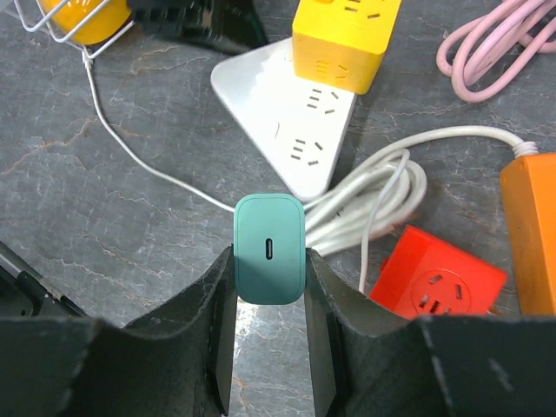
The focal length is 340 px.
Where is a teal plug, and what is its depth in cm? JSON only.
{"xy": [269, 221], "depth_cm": 12.8}
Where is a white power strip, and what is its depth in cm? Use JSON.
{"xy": [292, 116], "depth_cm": 26.8}
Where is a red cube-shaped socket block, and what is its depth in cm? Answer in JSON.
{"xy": [429, 277], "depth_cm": 19.6}
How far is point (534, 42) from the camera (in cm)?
23.7
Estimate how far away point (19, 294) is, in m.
0.355
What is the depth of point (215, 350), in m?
0.092
